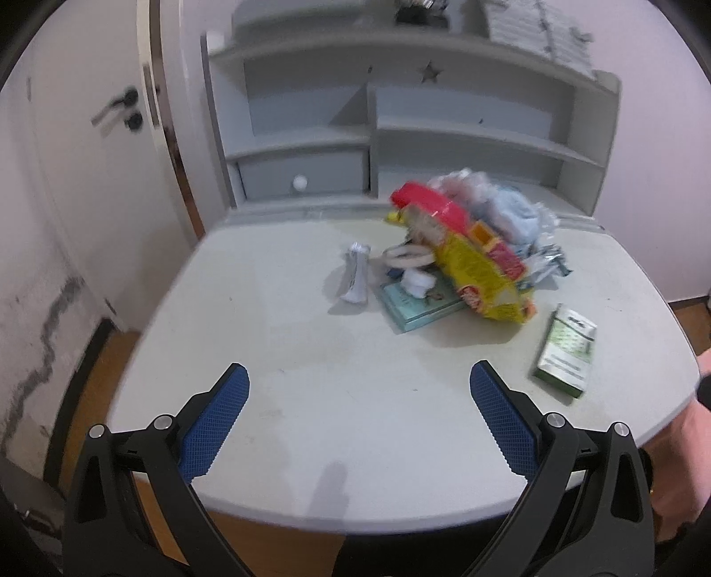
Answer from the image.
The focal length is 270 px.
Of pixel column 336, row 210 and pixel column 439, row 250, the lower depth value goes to pixel column 439, row 250.
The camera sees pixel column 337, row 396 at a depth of 20.0 centimetres.
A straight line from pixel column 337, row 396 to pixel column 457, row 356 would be 10.6 centimetres long.
